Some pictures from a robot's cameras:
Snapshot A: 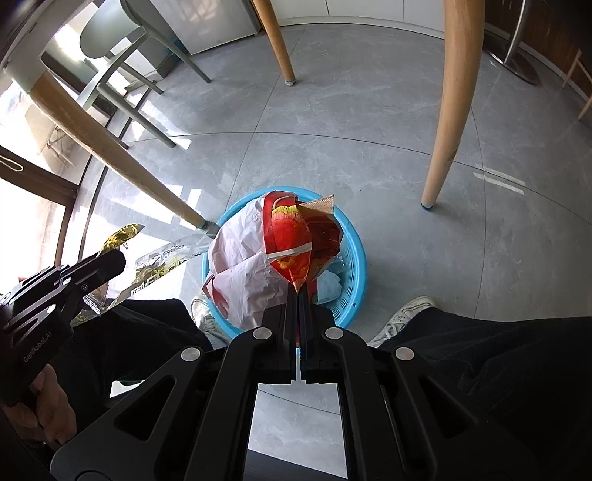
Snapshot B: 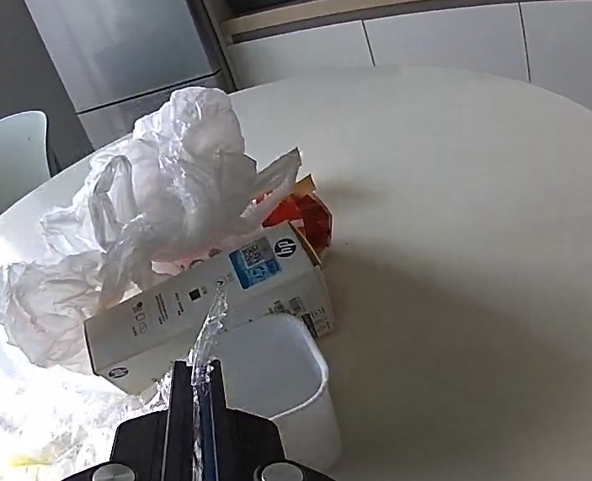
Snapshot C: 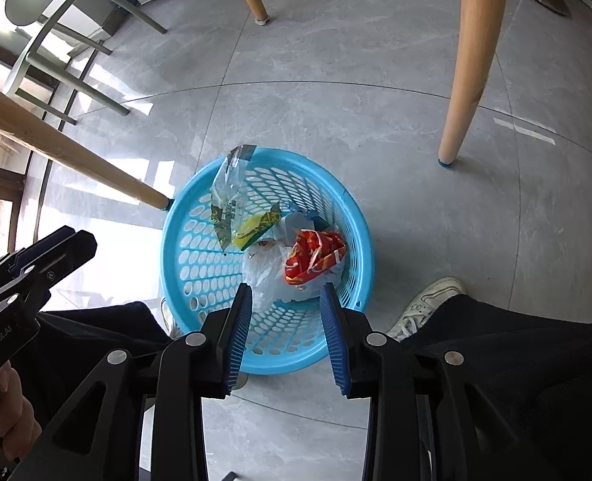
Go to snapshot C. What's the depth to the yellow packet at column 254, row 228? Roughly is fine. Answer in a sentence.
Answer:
I'd say 43 centimetres.
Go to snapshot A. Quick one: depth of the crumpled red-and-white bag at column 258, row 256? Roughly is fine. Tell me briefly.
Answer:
About 12 centimetres.
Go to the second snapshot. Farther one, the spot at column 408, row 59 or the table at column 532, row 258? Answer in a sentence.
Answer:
The farther one is the spot at column 408, row 59.
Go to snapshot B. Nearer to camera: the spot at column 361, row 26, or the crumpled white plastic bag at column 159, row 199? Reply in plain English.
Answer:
Going with the crumpled white plastic bag at column 159, row 199.
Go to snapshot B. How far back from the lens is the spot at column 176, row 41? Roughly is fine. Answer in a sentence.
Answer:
Its depth is about 128 centimetres.
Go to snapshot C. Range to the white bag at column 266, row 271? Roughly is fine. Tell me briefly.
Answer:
Approximately 42 centimetres.
